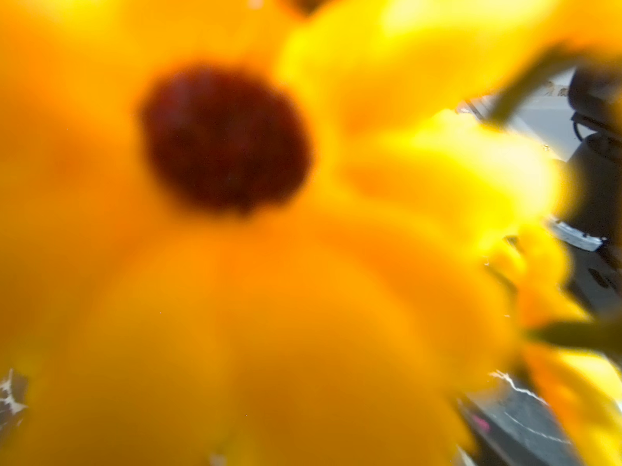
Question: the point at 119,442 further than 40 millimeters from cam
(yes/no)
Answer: Yes

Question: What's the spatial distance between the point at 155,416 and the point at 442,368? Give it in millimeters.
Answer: 86 millimeters

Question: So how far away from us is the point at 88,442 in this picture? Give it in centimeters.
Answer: 6.1 centimeters

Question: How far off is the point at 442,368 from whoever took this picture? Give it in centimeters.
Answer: 8.8 centimeters

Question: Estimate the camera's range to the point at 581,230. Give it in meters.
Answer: 0.222 meters

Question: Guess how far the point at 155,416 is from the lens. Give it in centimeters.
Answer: 6.8 centimeters

